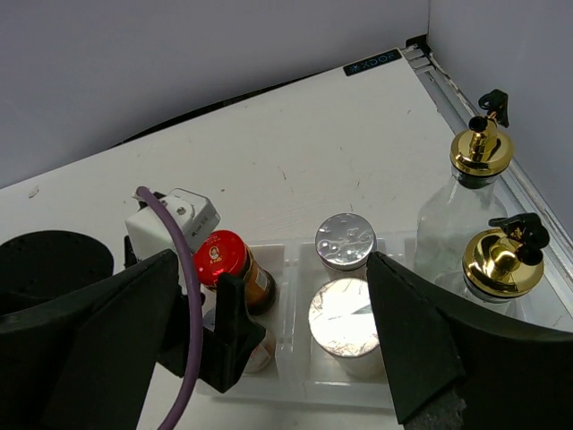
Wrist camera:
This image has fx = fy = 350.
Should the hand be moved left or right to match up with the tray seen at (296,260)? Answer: Right
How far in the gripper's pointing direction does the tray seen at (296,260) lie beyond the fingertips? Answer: 15 cm
